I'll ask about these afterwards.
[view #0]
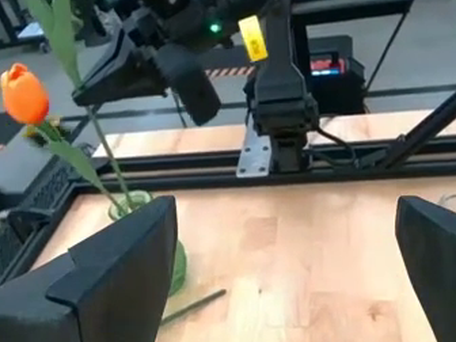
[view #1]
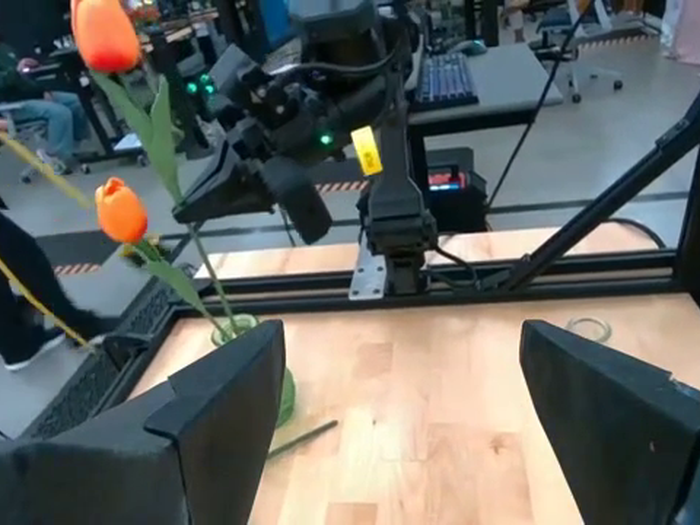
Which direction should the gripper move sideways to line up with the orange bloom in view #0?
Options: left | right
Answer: left
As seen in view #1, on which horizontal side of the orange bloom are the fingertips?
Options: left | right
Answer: right
